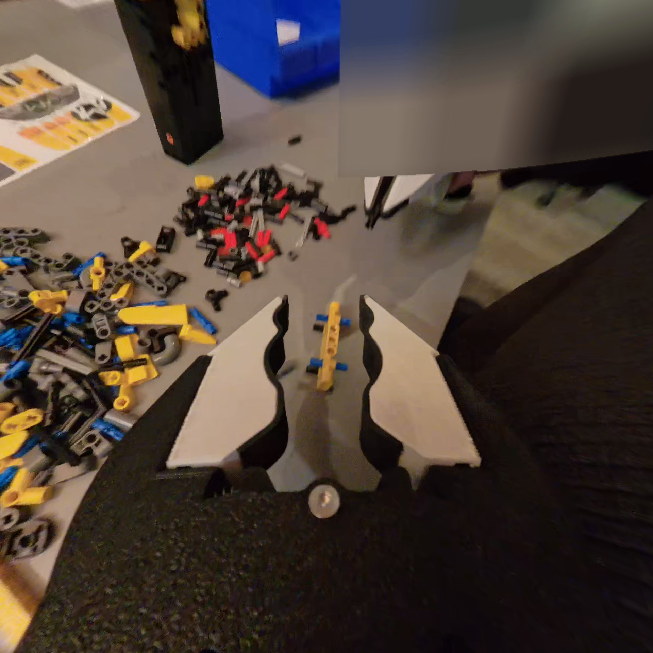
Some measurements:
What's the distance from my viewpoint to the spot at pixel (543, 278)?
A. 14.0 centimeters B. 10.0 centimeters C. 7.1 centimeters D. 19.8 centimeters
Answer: D. 19.8 centimeters
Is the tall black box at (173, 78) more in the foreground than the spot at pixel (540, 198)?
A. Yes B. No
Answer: A. Yes
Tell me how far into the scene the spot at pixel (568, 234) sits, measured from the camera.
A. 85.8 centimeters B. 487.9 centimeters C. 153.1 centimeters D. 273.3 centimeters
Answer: C. 153.1 centimeters
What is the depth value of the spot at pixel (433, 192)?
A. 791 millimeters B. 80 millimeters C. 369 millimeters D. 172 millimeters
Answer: D. 172 millimeters
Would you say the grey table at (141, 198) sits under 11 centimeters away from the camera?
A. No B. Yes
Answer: A. No
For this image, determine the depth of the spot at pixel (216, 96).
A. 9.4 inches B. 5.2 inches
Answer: A. 9.4 inches
